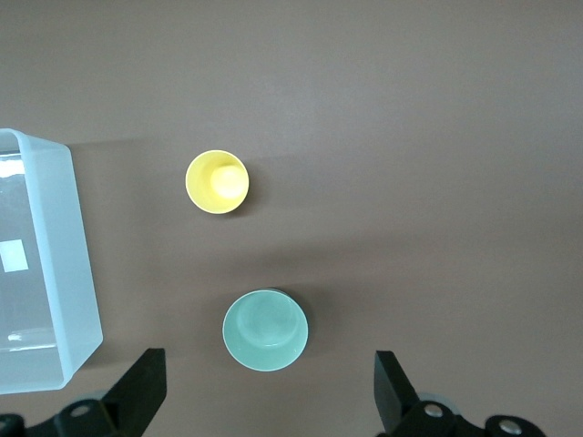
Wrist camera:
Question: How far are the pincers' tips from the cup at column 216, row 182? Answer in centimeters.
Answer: From the end effector fingertips to the cup at column 216, row 182 it is 37 centimeters.

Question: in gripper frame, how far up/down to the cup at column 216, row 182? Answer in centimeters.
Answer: The up/down move of the end effector in its own frame that lines it up with the cup at column 216, row 182 is 9 centimeters up.

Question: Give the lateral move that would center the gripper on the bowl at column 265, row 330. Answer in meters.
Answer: Taken left-right from the claw, the bowl at column 265, row 330 is located 0.03 meters left.

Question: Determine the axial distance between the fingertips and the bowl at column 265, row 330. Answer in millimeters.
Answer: Looking down the gripper's axis, the fingertips are behind the bowl at column 265, row 330 by 368 millimeters.

